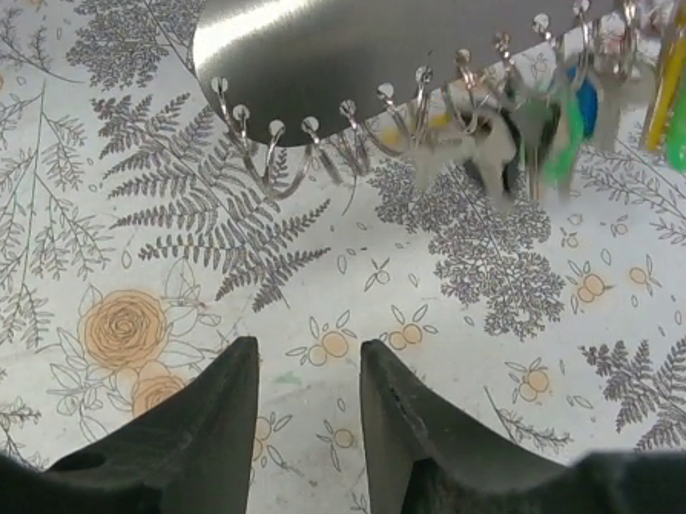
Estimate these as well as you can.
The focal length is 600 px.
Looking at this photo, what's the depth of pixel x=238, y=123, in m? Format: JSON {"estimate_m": 0.147}
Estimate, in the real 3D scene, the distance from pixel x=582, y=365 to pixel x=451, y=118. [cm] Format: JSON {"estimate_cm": 17.4}
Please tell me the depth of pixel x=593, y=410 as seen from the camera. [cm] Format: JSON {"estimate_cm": 27.3}
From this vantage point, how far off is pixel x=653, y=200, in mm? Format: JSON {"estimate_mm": 325}
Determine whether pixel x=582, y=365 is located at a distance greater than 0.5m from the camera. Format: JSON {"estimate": false}
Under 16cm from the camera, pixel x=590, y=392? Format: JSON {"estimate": false}
